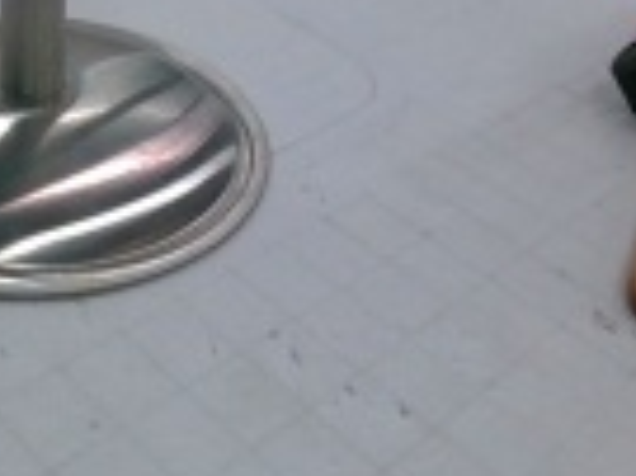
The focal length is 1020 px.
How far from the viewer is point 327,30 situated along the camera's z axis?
40.7 cm

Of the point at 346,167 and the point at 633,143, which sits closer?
the point at 346,167

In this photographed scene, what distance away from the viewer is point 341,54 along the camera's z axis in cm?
39.2

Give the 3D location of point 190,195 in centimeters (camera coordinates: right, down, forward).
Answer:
(-3.8, -1.2, 29.6)

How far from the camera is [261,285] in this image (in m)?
0.277

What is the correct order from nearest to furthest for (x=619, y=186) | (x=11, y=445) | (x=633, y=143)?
(x=11, y=445), (x=619, y=186), (x=633, y=143)

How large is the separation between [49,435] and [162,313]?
0.049m

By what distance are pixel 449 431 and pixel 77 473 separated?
8.9 cm

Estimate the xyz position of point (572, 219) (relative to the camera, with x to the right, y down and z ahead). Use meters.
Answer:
(0.080, -0.006, 0.330)

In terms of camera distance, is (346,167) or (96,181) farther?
(346,167)

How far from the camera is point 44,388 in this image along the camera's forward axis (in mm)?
233

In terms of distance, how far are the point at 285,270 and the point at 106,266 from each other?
0.050 m

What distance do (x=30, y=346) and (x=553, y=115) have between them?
0.728ft

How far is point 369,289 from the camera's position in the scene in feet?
0.931

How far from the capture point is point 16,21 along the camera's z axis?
28.7cm

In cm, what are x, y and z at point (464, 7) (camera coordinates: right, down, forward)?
(6.2, -10.0, 44.7)

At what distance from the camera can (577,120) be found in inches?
15.15

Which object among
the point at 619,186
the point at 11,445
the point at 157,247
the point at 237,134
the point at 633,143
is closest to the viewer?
the point at 11,445

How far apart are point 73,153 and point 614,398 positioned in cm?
16.5

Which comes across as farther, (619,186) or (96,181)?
(619,186)

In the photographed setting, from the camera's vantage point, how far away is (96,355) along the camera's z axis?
24.5cm

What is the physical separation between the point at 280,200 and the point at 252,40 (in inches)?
4.03

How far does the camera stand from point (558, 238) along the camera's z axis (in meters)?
0.320
